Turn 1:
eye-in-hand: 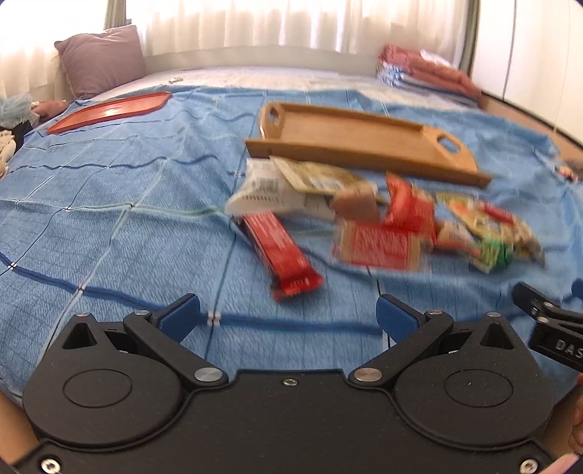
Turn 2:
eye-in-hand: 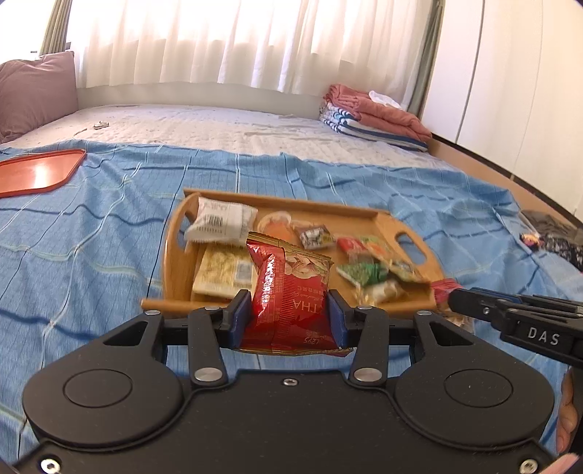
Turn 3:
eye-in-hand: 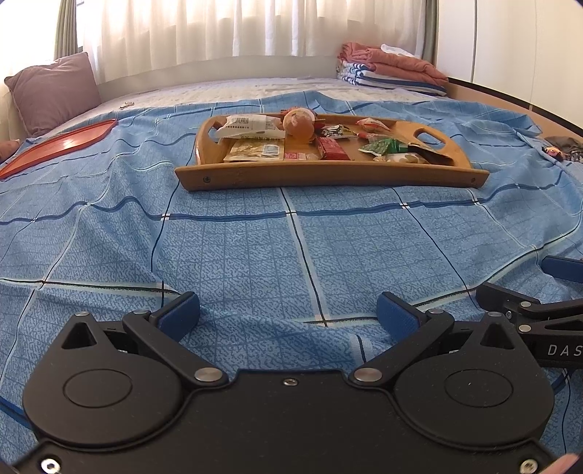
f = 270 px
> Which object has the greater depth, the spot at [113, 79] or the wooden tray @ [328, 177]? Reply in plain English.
My answer is the spot at [113, 79].
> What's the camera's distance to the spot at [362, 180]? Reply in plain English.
It's about 27.5 centimetres away.
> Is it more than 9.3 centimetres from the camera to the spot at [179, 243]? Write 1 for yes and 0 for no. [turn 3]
1
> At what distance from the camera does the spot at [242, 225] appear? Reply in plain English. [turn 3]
It's about 21.3 centimetres away.
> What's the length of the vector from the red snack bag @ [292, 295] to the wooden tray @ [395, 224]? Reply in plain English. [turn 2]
Looks like 36.4 centimetres.
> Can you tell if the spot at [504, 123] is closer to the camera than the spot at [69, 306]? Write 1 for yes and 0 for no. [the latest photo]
0
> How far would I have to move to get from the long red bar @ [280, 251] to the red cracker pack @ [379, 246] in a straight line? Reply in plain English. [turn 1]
7.6 centimetres
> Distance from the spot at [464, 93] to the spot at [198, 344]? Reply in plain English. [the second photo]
roughly 158.8 centimetres
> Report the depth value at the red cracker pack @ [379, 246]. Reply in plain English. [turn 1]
Looks like 20.1 centimetres.
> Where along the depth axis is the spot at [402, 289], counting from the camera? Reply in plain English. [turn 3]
Maybe 16.0 centimetres.
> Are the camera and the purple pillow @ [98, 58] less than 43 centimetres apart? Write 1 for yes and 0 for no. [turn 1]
0
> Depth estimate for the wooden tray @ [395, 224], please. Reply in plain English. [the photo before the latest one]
That's 45.2 centimetres.
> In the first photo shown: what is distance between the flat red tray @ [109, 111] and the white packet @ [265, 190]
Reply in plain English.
It's about 68.6 centimetres.
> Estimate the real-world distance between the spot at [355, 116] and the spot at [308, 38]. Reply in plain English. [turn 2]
Around 57.8 centimetres.
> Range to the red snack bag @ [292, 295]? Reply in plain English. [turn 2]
That's 14.0 centimetres.
